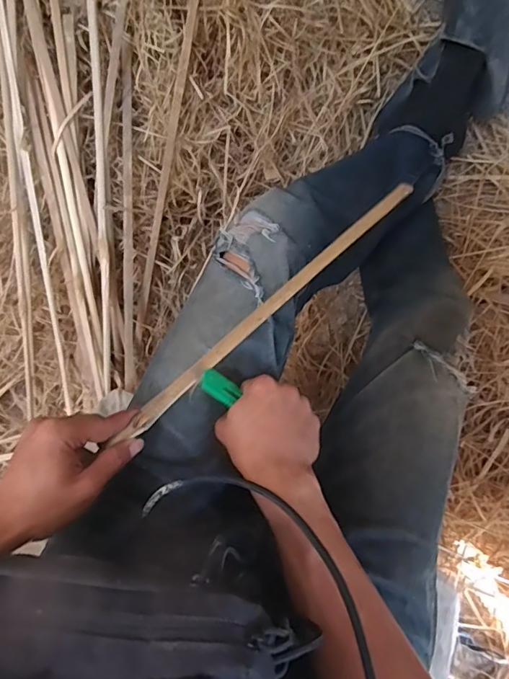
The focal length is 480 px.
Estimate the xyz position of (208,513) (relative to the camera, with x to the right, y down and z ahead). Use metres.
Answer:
(-0.043, 0.164, 0.449)

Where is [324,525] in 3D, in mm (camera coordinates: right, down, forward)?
(60, 160, 407)

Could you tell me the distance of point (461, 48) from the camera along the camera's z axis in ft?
2.432

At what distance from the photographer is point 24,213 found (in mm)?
718

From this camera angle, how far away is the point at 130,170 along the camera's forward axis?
2.373 ft

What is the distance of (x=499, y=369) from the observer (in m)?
0.722

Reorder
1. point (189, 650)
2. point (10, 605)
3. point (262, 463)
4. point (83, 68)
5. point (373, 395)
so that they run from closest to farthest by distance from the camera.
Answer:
point (189, 650) < point (10, 605) < point (262, 463) < point (373, 395) < point (83, 68)

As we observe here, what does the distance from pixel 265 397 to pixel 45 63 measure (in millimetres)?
590

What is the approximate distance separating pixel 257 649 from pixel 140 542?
21.2 centimetres

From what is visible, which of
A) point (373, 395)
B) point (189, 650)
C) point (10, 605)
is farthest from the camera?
point (373, 395)

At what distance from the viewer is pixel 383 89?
2.914ft

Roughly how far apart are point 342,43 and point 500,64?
258 millimetres

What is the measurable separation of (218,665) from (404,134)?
0.762 m

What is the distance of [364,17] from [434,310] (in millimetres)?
533

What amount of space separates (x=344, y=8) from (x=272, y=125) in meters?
0.234

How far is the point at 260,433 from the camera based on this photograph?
442 millimetres

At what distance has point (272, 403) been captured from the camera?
45.0 centimetres

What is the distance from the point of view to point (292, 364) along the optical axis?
0.820 m

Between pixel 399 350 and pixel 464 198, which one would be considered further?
pixel 464 198

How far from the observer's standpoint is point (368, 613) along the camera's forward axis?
1.184ft

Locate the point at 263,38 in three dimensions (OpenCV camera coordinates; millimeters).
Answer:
(14, -454, 716)

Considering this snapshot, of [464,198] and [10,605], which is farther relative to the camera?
[464,198]
